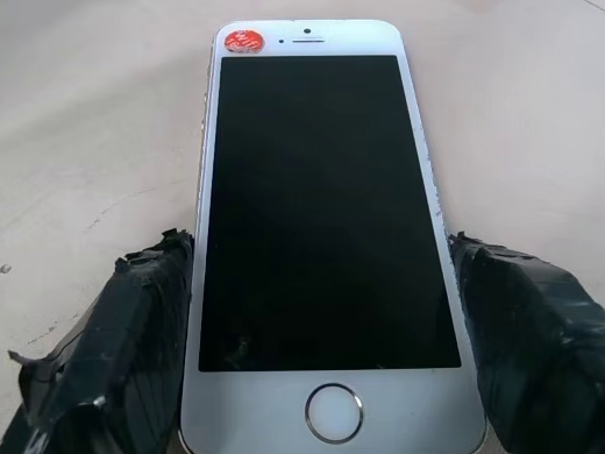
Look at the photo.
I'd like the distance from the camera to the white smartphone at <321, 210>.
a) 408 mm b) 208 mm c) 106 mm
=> c)
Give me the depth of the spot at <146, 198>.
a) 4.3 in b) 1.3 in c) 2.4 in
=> a)
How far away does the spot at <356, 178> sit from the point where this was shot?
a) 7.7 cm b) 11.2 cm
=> b)
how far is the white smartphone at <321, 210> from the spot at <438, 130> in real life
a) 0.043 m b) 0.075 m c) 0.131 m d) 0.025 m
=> a)
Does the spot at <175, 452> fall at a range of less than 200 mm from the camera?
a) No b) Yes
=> b)
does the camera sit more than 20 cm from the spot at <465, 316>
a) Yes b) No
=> b)
